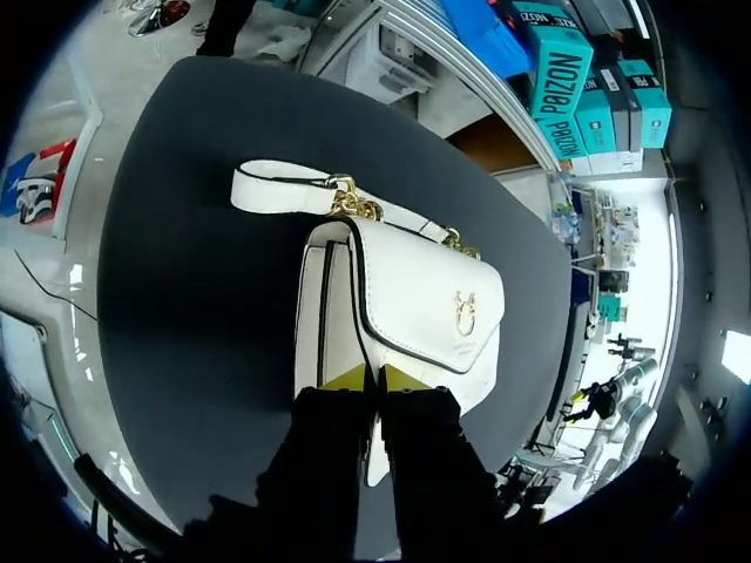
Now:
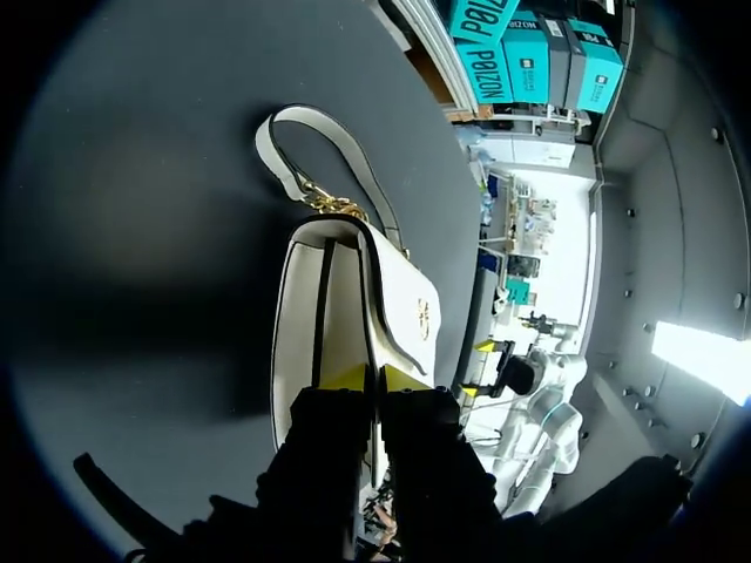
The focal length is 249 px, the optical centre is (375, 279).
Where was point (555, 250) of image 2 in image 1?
[641, 259]
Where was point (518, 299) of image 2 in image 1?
[610, 316]
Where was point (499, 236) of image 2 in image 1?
[589, 253]
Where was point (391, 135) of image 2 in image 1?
[522, 286]
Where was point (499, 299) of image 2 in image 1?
[590, 325]
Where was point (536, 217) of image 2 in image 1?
[621, 227]
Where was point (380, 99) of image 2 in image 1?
[517, 267]
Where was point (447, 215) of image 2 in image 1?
[549, 301]
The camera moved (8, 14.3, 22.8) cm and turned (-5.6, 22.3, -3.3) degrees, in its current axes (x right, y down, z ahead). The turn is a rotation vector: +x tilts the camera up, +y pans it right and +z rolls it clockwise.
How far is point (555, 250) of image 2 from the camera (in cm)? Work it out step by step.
Match in image 1: (641, 259)
Lens distortion: too large to triangulate
Estimated depth ≈ 409.2 cm
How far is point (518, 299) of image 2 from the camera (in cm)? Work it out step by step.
Match in image 1: (610, 316)
Lens distortion: too large to triangulate
Estimated depth ≈ 424.0 cm
